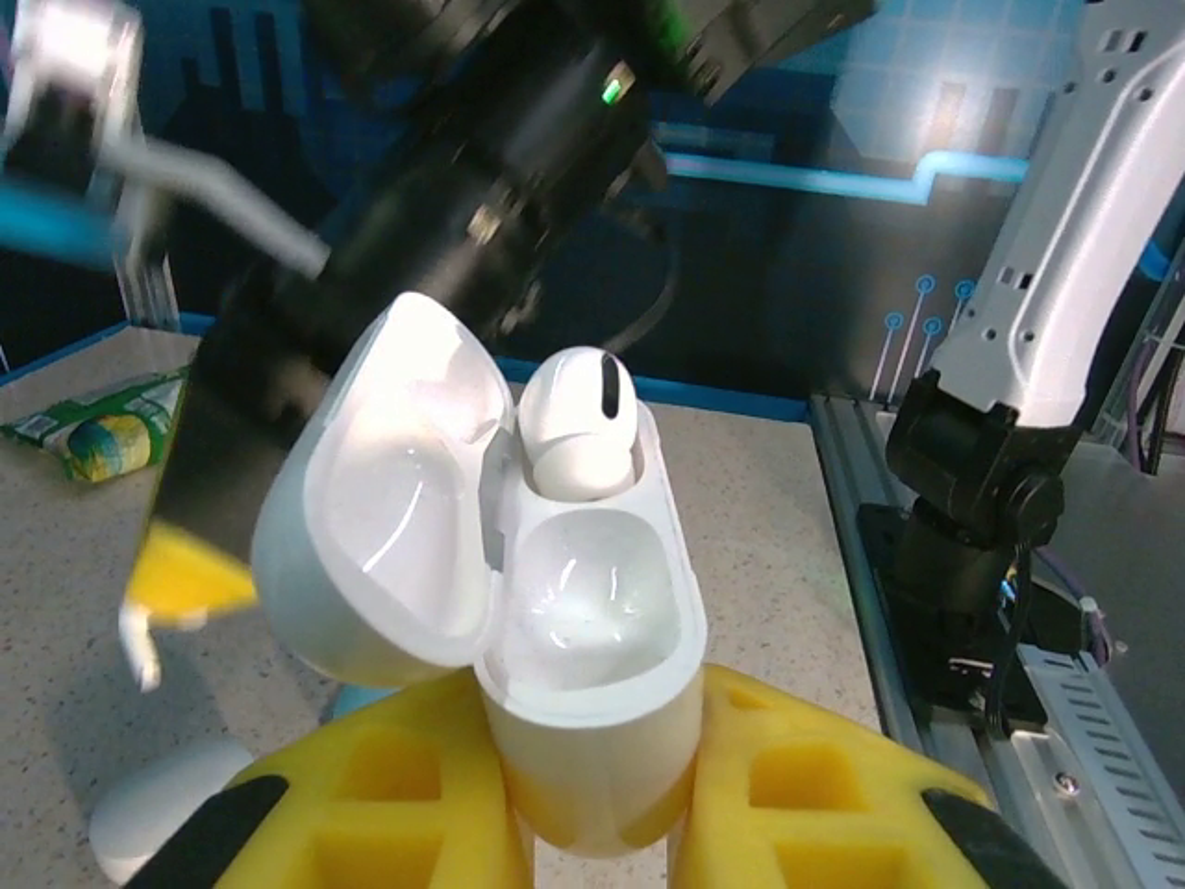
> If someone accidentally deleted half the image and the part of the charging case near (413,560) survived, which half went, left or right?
right
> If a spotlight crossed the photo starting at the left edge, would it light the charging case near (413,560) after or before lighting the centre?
before
